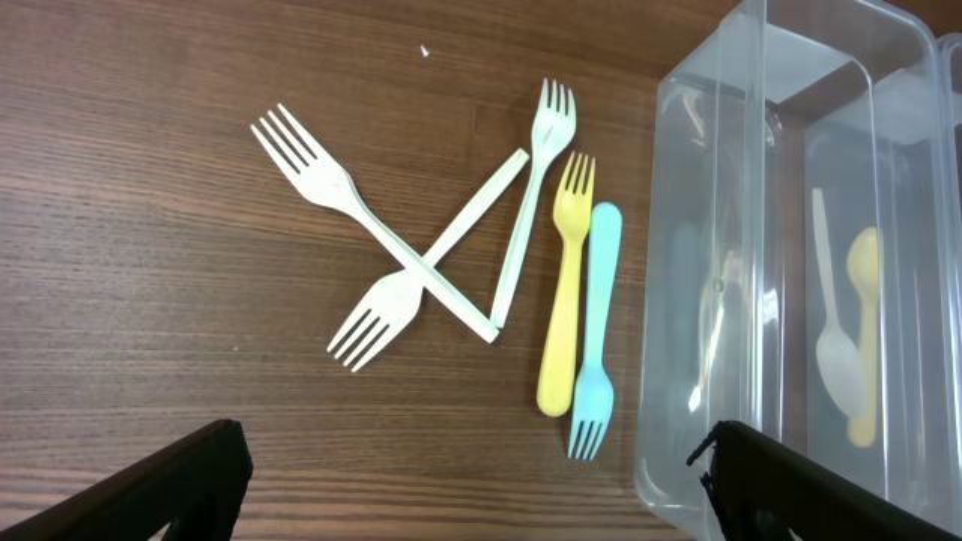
Relative to the gripper, how far over to the left or right is the white utensil seen at x=556, y=119?
A) 47 mm to the left B) 47 mm to the right
B) 47 mm to the right
left shift needed to align gripper with the yellow spoon seen at x=863, y=254?
A) Yes B) No
B) No
how far left or right do the fingers have to go to be in line with the light blue fork seen at x=592, y=388
A) 66 mm to the left B) 66 mm to the right
B) 66 mm to the right
how much further does the gripper need to advance to be level with the white utensil seen at x=556, y=119
A) 506 mm B) 243 mm C) 117 mm
B) 243 mm
State the gripper-frame displacement from the fingertips to the white fork seen at x=316, y=173.
A) 90 mm to the left, 3 mm up, 192 mm forward B) 90 mm to the right, 3 mm up, 192 mm forward
A) 90 mm to the left, 3 mm up, 192 mm forward
Please find the distance between the yellow fork seen at x=576, y=188 and the gripper's fingertips.
A) 240 mm B) 451 mm
A) 240 mm
Along the gripper's pointing direction, how far is the fingertip plane from the yellow spoon seen at x=863, y=254?
A) 783 mm B) 243 mm C) 436 mm D) 135 mm
B) 243 mm
